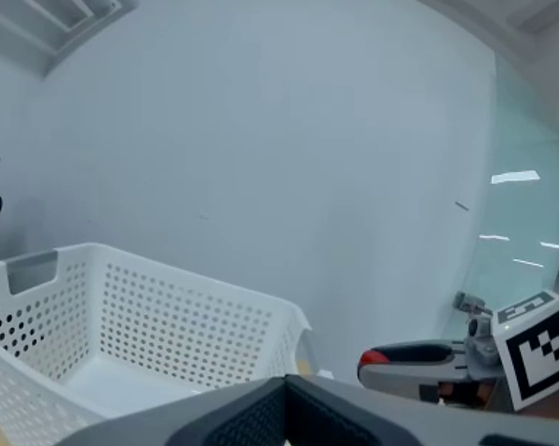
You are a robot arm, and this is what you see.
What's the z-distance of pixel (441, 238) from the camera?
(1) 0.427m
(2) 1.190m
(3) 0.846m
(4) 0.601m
3
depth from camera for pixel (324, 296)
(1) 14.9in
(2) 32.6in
2
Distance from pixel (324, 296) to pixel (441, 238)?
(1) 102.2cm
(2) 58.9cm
2
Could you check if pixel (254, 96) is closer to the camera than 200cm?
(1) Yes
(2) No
1
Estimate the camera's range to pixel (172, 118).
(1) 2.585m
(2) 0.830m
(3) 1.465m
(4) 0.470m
2
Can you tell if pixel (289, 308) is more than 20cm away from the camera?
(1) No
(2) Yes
2
